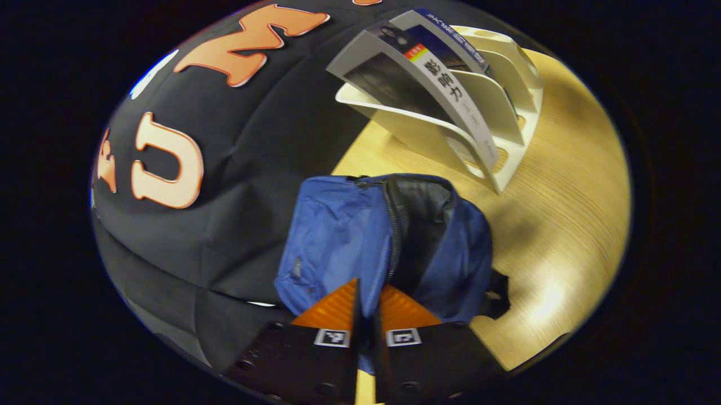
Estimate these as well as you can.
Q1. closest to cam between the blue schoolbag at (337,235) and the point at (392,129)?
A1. the point at (392,129)

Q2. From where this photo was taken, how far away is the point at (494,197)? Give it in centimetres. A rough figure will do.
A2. around 19 centimetres

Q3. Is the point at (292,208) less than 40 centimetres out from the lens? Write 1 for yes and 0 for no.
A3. 0

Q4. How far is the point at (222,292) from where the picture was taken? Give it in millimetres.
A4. around 498 millimetres

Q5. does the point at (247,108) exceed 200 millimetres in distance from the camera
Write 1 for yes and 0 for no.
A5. 1

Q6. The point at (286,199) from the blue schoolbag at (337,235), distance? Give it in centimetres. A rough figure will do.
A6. around 35 centimetres

